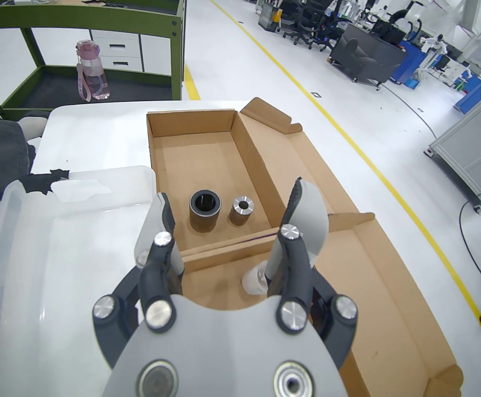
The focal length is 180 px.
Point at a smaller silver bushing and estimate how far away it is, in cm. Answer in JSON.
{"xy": [242, 210], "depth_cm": 32.0}
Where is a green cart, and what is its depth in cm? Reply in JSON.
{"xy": [100, 18], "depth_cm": 42.7}
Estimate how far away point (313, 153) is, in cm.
54.1
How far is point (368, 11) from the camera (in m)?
2.57
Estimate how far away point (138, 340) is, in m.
0.05
